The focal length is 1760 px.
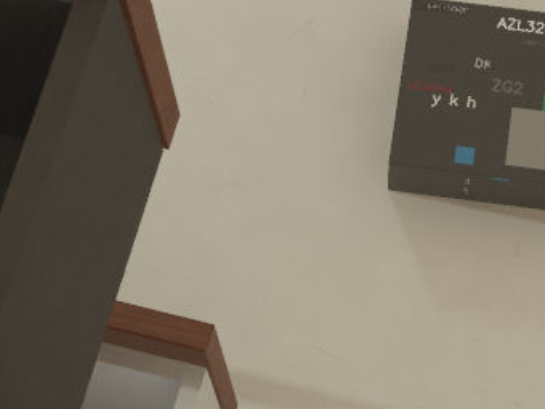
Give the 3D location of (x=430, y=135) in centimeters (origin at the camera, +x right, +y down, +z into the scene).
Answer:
(7.6, -3.3, 84.3)

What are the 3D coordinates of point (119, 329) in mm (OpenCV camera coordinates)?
(-60, 49, 698)

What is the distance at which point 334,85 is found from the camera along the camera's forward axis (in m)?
0.895

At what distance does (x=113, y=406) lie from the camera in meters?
0.799

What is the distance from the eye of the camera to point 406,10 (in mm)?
908

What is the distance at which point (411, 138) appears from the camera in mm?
843

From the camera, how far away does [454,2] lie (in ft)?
2.845

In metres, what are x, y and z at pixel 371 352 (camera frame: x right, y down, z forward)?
(0.047, 0.071, 0.845)

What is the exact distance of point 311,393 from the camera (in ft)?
2.754

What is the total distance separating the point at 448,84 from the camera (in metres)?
0.852

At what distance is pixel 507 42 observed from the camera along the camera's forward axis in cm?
85.8

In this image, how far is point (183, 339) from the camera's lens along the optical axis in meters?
0.695
